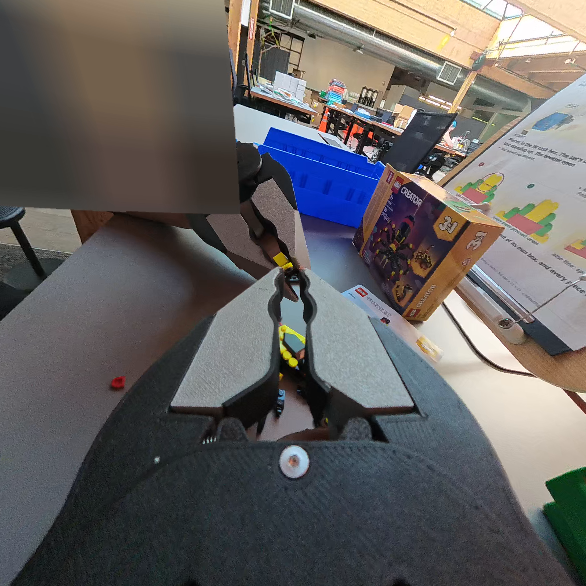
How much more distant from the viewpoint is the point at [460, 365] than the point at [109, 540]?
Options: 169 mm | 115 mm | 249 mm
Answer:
249 mm
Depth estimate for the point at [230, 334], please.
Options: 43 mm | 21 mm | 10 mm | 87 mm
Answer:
87 mm
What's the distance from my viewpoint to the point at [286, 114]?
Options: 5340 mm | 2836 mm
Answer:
2836 mm
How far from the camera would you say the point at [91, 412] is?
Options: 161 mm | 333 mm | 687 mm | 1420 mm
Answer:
161 mm
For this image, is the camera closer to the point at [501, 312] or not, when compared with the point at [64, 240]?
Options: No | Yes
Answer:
Yes
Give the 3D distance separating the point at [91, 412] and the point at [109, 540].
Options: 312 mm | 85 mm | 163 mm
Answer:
163 mm
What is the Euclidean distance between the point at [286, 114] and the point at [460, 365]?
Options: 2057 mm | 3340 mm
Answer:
3340 mm
